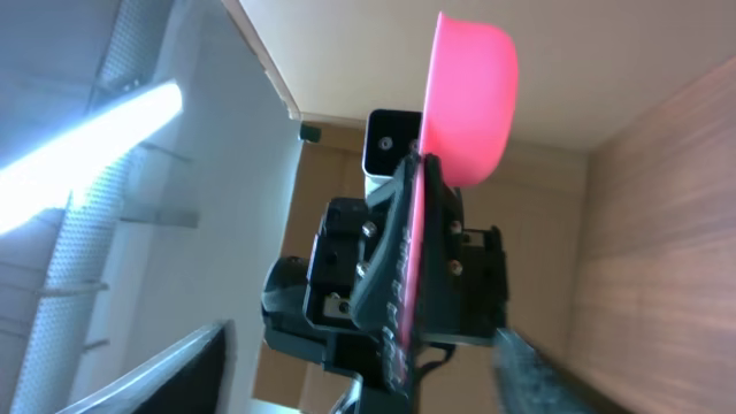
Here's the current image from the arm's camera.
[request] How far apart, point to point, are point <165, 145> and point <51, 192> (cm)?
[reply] Just about 96 centimetres.
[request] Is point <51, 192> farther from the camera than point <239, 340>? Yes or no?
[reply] No.
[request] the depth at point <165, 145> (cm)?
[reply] The depth is 225 centimetres.
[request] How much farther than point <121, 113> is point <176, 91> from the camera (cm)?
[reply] Point <176, 91> is farther by 25 centimetres.
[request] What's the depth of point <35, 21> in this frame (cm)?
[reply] Close to 176 centimetres.
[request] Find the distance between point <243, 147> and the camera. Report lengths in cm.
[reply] Estimated at 222 centimetres.
